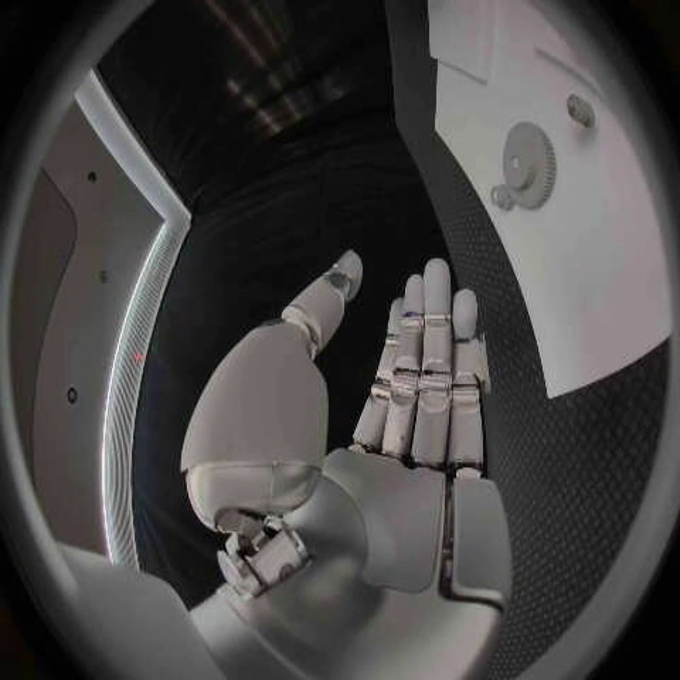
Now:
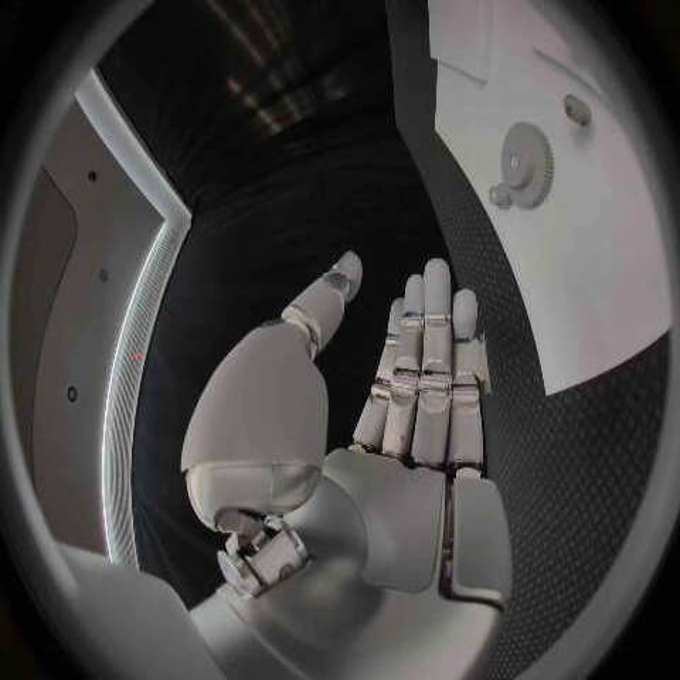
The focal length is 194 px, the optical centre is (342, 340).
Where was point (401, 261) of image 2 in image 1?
[401, 261]
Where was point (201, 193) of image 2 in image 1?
[201, 193]
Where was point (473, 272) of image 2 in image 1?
[474, 273]
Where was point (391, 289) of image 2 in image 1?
[391, 289]
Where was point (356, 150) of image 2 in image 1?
[356, 150]
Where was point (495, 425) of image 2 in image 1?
[495, 426]
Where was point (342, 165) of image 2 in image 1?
[342, 164]
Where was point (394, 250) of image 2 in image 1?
[394, 249]
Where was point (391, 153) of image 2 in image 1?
[391, 153]
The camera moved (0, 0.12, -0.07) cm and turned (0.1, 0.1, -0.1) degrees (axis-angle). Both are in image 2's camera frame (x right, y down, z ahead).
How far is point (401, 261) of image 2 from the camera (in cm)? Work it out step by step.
Same point in image 1: (401, 261)
Lens distortion: too large to triangulate
Depth by eye ≈ 70.0 cm
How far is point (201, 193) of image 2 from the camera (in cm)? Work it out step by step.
Same point in image 1: (201, 193)
Lens distortion: too large to triangulate
Depth by eye ≈ 128.4 cm
